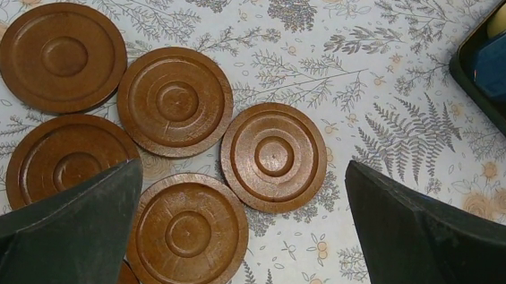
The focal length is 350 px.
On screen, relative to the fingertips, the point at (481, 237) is lower.
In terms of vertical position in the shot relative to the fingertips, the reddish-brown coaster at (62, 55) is further up.
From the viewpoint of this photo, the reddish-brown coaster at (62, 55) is 323 mm away.
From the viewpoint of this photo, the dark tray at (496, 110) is 406 mm away.
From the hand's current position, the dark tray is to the right.
